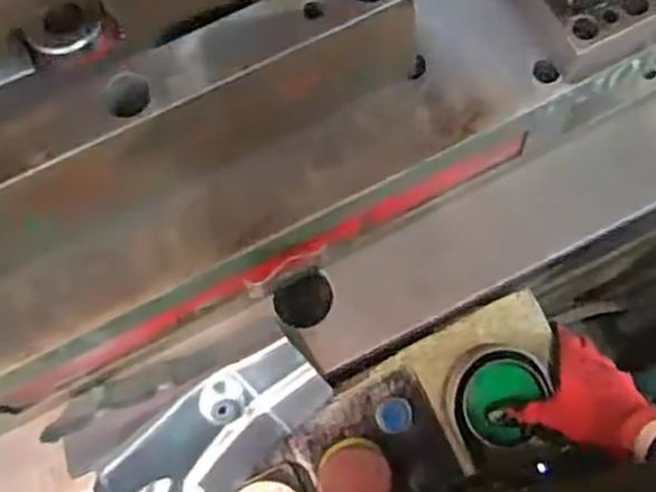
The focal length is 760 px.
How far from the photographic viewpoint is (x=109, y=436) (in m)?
0.60

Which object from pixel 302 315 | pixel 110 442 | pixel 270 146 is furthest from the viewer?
pixel 302 315

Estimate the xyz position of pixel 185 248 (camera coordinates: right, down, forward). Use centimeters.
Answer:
(-9.3, 0.0, 52.2)

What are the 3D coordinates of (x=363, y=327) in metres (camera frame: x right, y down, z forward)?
(0.032, 0.066, 0.633)

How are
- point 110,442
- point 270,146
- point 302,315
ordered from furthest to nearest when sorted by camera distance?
point 302,315 > point 110,442 > point 270,146

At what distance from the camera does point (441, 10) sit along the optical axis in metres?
0.56

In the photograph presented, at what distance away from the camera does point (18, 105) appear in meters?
0.46

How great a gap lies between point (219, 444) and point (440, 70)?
337mm

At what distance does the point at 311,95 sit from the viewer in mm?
501

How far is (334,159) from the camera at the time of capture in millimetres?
527

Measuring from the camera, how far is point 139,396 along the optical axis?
620mm

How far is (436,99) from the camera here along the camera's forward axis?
539 millimetres

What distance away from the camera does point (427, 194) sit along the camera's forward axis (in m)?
0.61

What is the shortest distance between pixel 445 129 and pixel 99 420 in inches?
13.46

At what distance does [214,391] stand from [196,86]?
0.879ft

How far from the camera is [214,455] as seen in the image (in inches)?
24.51

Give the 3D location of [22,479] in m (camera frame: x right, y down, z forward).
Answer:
(-0.235, 0.180, 0.642)

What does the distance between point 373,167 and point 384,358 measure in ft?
0.57

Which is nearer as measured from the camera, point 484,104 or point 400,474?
point 484,104

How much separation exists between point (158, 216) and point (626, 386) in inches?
14.43

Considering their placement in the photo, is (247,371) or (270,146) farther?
(247,371)

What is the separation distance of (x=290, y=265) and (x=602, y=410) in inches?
9.96
